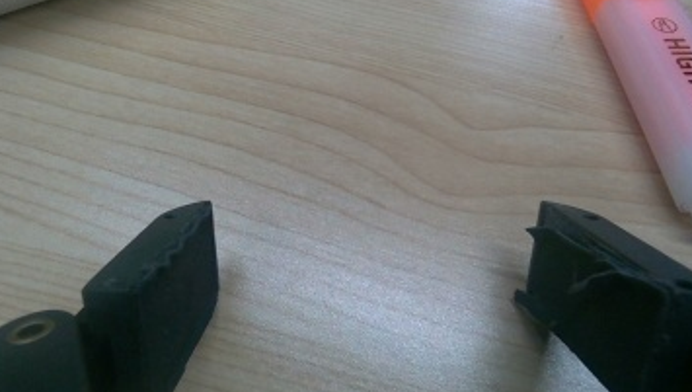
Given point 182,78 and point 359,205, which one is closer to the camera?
point 359,205

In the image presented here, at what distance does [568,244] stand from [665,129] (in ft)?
0.23

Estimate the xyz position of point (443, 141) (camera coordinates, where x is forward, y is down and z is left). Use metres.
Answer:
(0.127, -0.016, -0.029)

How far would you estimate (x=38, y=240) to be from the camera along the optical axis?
10.8 cm

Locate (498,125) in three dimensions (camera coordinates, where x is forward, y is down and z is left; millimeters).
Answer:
(130, -21, -46)

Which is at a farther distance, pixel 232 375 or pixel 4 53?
pixel 4 53

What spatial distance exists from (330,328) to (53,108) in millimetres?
111

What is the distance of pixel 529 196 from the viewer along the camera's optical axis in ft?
0.39

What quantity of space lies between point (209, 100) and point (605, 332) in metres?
0.12

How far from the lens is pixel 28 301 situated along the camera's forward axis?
0.10 meters

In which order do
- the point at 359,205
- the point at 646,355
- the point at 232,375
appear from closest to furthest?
the point at 646,355 → the point at 232,375 → the point at 359,205

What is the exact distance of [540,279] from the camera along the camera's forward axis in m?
0.08

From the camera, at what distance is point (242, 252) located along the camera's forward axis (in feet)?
0.35

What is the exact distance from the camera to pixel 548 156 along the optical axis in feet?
0.41

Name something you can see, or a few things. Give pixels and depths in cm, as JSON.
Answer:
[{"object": "orange-capped pink highlighter pen", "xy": [675, 86], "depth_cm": 12.1}]

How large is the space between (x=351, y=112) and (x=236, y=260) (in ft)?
0.19

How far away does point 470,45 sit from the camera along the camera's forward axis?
147mm

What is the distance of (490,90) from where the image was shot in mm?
137
